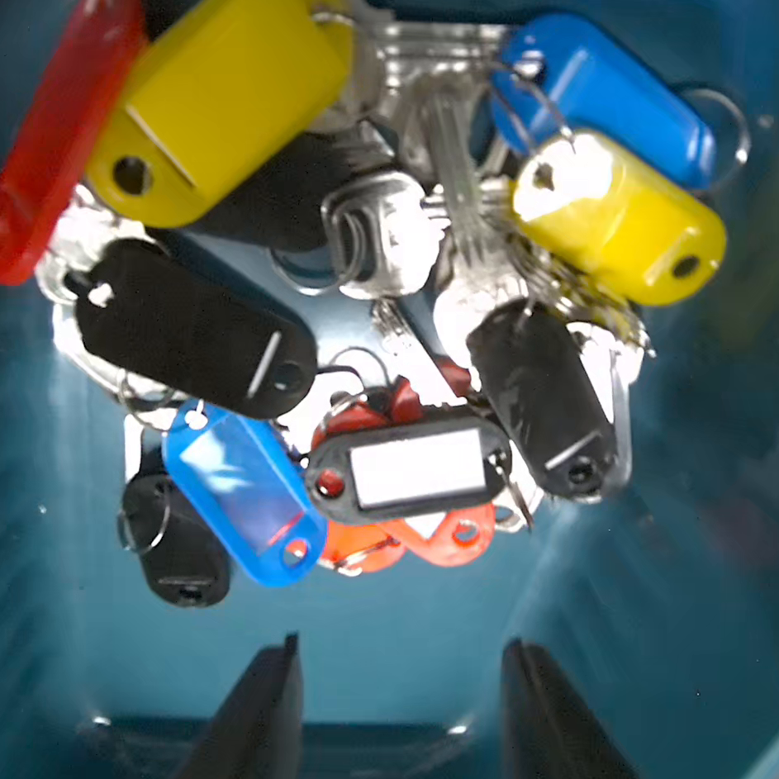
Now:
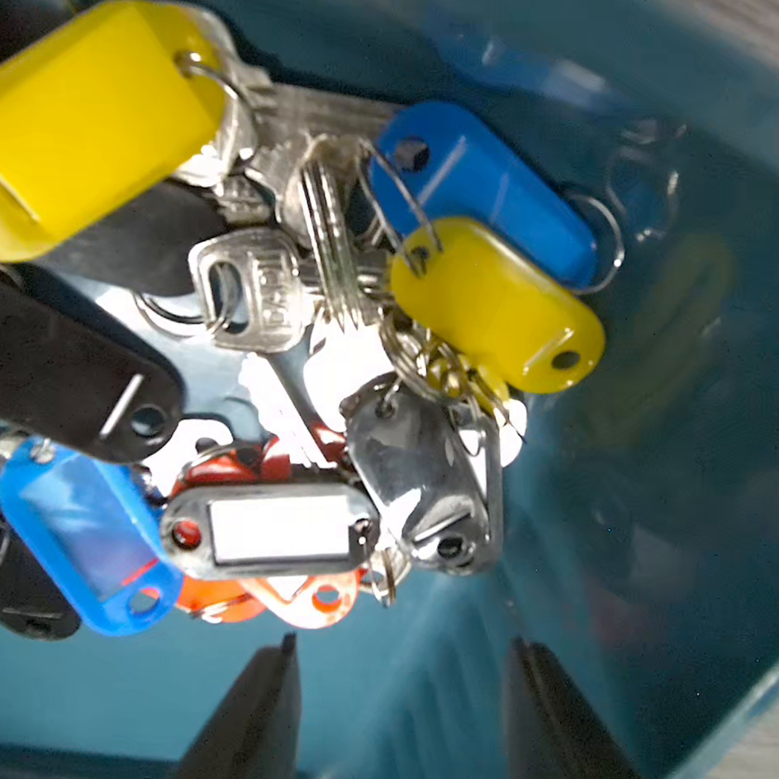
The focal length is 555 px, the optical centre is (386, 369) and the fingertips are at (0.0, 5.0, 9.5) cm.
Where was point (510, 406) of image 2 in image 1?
[634, 320]
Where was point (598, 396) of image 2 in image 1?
[721, 299]
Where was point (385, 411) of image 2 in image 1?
[513, 339]
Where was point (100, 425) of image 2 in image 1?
[247, 384]
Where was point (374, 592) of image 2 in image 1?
[505, 527]
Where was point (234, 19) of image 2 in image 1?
out of view
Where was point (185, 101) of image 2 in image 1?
[320, 51]
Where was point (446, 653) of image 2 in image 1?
[578, 585]
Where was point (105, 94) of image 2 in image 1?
[251, 53]
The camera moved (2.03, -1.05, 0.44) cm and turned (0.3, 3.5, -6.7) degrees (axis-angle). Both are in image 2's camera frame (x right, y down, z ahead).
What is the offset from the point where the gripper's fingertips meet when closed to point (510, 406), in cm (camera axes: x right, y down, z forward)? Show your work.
Same point in image 1: (634, 320)
Lens distortion: small
Corrected for the turn = (634, 320) rotated by (-0.3, -3.5, 6.7) degrees = (598, 351)
Parallax in x = 598 − 510 = 88 px
Pixels from centre = 598 − 386 = 212 px
Depth = (focal length × move right − pixels from centre × move ahead) / parallax = (555 × 2.03 − 212 × 0.44) / 88 = (1126.65 − 93.28) / 88 = 1033.37 / 88 = 11.7 cm
Right of the camera = (x − centre x) × depth / focal length = (510 − 386) × 11.7 / 555 = 2.6 cm
Down from the camera = (y − centre y) × depth / focal length = (406 − 369) × 11.7 / 555 = 0.8 cm
From the fingertips = (right, down, depth) − fingertips = (2.6, 0.8, 11.7) − (0.0, 5.0, 9.5) = (2.6, -4.2, 2.2) cm
If I closed now, would that point be between the fingertips? no
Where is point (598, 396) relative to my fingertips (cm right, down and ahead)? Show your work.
Same point in image 1: (721, 299)
Lens distortion: small
Corrected for the turn = (721, 299) rotated by (-0.3, -3.5, 6.7) degrees = (682, 341)
Parallax in x = 682 − 598 = 84 px
Pixels from centre = 682 − 386 = 296 px
Depth = (focal length × move right − pixels from centre × move ahead) / parallax = (555 × 2.03 − 296 × 0.44) / 84 = (1126.65 − 130.24) / 84 = 996.41 / 84 = 11.9 cm
Right of the camera = (x − centre x) × depth / focal length = (598 − 386) × 11.9 / 555 = 4.5 cm
Down from the camera = (y − centre y) × depth / focal length = (396 − 369) × 11.9 / 555 = 0.6 cm
From the fingertips = (right, down, depth) − fingertips = (4.5, 0.6, 11.9) − (0.0, 5.0, 9.5) = (4.5, -4.4, 2.4) cm
If I closed now, would that point be between the fingertips? no
